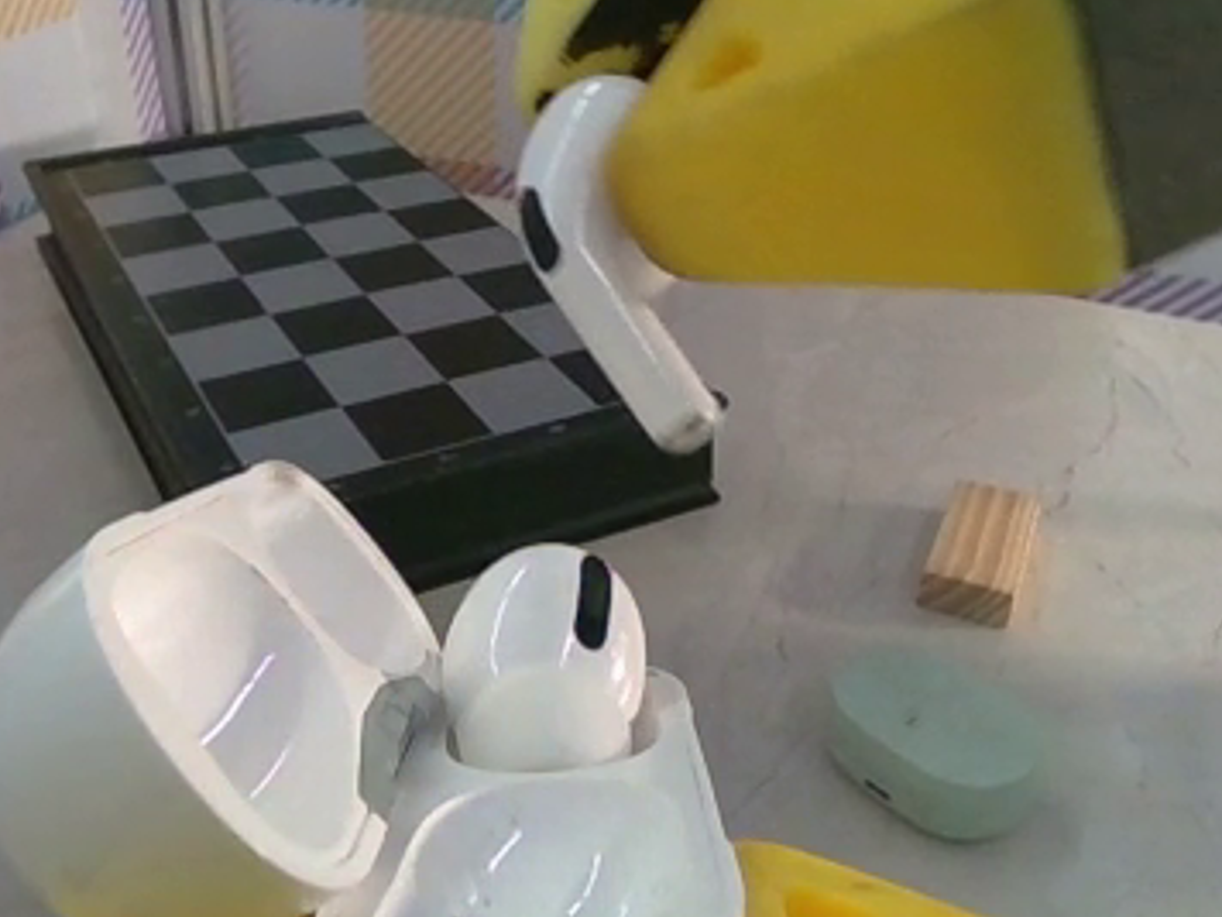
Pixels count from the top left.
1. Turning the image 90 degrees clockwise, in which half would the small wooden block near <986, 540> land, bottom or top?
bottom
2. With columns numbered from the right edge, is the column shift that would bring the small wooden block near <986, 540> to the centre positive or negative?
positive
3. Suppose the small wooden block near <986, 540> were placed in the white earbud near <598, 269>'s spot. Would it appear smaller in the camera image than it does now?
no
4. If this photo were rotated a quarter turn anticlockwise, which part would the chessboard near <283, 293> end up in, top or bottom?
bottom
